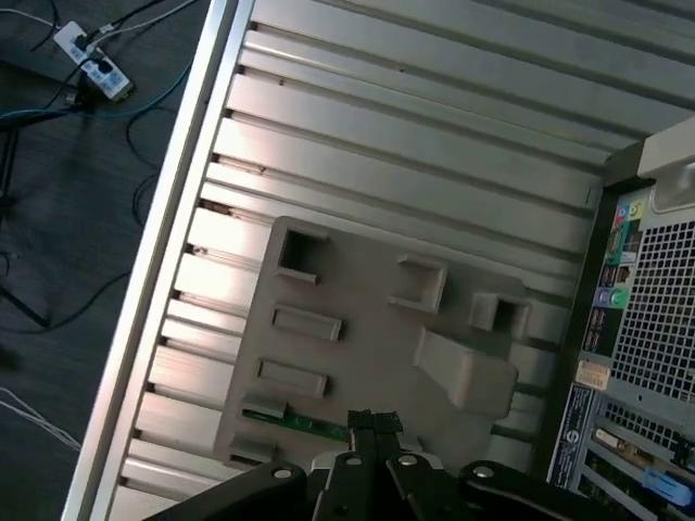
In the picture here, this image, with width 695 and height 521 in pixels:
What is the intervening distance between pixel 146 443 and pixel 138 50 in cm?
122.1

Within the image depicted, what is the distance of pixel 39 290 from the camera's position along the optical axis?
1.178 meters

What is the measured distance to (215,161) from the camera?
0.369 metres

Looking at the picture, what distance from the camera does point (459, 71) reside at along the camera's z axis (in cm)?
37.0

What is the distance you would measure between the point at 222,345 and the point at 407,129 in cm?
24.1

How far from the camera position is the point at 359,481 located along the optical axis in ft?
0.327

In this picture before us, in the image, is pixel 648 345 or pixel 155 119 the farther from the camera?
pixel 155 119

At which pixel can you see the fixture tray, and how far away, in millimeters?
(358,315), 354 millimeters

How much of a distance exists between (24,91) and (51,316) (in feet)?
2.027

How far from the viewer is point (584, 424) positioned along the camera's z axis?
13.48 inches

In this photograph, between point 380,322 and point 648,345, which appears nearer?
point 648,345

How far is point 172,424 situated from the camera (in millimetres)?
355

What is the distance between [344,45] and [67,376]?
1.215 metres

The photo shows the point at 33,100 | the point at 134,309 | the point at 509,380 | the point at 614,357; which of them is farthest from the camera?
the point at 33,100

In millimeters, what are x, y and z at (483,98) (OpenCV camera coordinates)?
(119, -146, 370)

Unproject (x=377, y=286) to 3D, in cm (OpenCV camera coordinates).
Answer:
(2.6, 1.6, 35.5)

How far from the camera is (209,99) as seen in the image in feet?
1.205

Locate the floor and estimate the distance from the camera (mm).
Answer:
(65, 217), 1185 mm

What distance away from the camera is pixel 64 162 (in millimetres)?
1189
